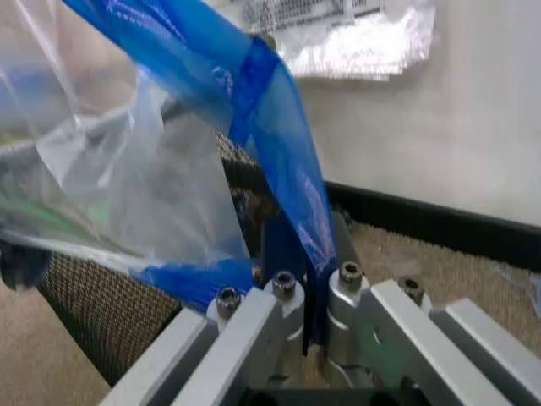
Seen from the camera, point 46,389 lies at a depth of 368 mm.
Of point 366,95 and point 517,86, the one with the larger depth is point 366,95.
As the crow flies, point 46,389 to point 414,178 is 558 mm.
